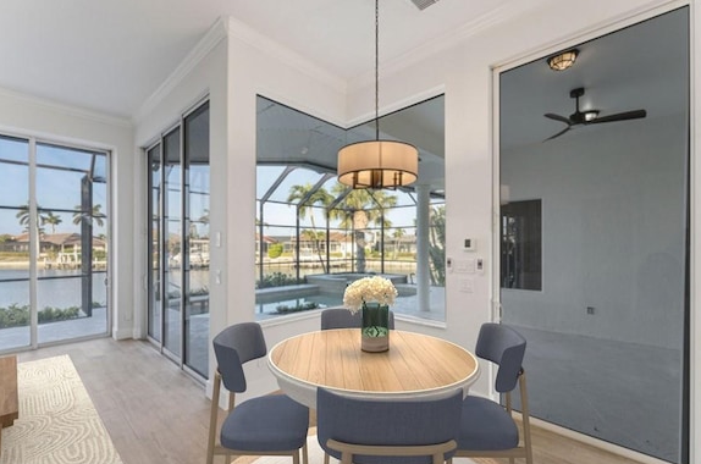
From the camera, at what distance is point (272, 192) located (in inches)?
137

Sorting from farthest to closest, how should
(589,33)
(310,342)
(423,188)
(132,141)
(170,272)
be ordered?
(132,141), (170,272), (423,188), (589,33), (310,342)

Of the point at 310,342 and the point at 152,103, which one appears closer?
the point at 310,342

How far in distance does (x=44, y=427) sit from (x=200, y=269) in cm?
167

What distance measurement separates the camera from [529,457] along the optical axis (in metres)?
1.68

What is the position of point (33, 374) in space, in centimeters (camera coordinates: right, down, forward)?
(-330, 149, 339)

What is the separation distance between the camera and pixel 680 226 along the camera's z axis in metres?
2.09

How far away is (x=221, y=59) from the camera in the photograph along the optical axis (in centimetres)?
292

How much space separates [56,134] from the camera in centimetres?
441

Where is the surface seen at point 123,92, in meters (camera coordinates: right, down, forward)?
(-2.79, -1.71, 4.08)

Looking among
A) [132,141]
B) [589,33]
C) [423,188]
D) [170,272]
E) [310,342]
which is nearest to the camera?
[310,342]

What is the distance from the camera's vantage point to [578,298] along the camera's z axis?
253 cm

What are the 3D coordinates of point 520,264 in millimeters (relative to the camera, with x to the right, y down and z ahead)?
(1399, 269, 2738)

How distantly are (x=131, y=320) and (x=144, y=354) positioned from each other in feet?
3.31

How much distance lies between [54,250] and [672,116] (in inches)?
262

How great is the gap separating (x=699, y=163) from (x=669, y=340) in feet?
3.64

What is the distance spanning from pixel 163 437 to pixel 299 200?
2531mm

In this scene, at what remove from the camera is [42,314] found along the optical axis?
442 cm

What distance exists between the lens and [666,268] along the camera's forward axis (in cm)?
215

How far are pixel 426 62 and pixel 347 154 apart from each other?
178 centimetres

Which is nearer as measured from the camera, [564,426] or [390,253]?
[564,426]

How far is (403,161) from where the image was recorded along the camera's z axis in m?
2.03

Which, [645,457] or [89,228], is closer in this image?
[645,457]
